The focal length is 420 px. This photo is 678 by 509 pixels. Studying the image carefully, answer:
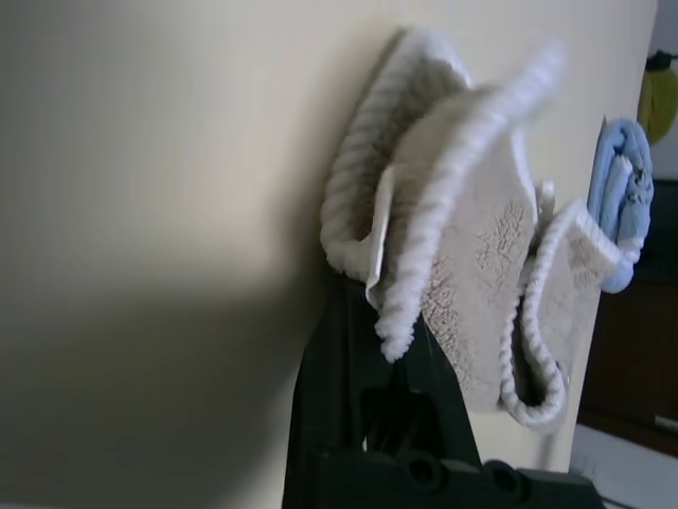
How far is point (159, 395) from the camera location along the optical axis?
104mm

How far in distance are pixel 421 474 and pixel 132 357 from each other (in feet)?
0.233

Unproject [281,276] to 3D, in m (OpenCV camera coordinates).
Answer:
(-0.017, 0.006, 0.128)

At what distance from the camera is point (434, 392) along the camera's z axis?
0.083 metres

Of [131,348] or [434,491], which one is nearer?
[434,491]

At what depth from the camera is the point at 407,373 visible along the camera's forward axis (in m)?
0.086

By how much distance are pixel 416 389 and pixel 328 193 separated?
0.068m

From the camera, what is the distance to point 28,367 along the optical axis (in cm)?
8.2

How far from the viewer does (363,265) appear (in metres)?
0.106

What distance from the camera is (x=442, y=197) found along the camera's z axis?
3.82 inches

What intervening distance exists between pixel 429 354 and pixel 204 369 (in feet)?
0.199

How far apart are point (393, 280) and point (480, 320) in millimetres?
105

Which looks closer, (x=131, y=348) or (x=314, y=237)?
(x=131, y=348)

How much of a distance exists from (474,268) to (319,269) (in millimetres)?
75

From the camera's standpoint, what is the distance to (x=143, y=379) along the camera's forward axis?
0.101 m

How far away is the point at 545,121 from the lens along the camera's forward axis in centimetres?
30.1

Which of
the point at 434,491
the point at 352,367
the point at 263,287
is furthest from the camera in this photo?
the point at 263,287

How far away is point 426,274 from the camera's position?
9.7 centimetres

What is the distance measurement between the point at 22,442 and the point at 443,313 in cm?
13.3

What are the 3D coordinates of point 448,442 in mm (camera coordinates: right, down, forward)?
(20, 33, 74)

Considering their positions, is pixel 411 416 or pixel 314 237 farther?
pixel 314 237

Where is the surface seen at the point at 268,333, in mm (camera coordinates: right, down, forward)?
(-21, 23, 128)

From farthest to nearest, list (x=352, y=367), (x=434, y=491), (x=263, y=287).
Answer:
(x=263, y=287) > (x=352, y=367) > (x=434, y=491)
